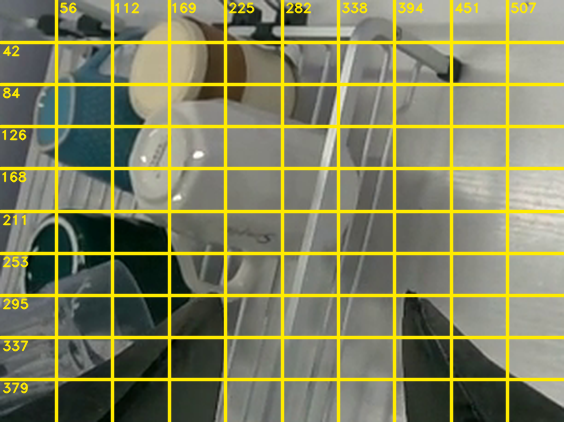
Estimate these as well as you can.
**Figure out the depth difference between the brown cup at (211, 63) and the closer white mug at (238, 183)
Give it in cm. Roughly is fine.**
6

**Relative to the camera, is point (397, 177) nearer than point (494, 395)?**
Nope.

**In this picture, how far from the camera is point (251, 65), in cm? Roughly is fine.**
44

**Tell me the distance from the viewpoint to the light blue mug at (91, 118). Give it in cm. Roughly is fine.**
46

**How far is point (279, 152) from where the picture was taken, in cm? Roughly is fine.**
38

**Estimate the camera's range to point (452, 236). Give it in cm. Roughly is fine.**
43

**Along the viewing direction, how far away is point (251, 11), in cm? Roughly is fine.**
51

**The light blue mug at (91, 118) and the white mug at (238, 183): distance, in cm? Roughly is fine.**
14

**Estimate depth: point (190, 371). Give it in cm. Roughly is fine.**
12

